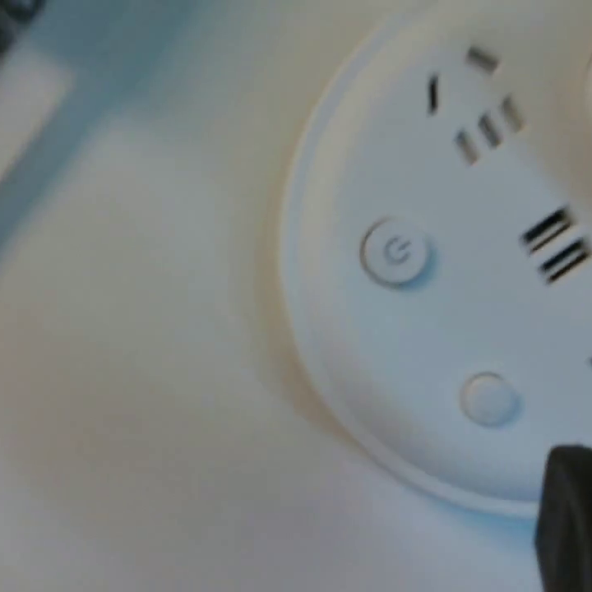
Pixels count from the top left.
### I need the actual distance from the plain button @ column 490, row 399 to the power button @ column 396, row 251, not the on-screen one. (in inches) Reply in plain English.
The Euclidean distance from the plain button @ column 490, row 399 to the power button @ column 396, row 251 measures 1.7 inches.

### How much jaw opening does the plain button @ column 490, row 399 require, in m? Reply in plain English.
From the image, the width of the plain button @ column 490, row 399 is estimated at 0.015 meters.

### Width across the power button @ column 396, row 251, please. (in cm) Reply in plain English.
The physical width of the power button @ column 396, row 251 comes out to 1.6 centimeters.

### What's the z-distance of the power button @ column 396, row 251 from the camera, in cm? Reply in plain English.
Looking through the camera, the power button @ column 396, row 251 is about 17.1 centimeters away.

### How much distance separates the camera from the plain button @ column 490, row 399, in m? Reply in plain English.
Seen from the camera, the plain button @ column 490, row 399 lies at a depth of 0.178 meters.

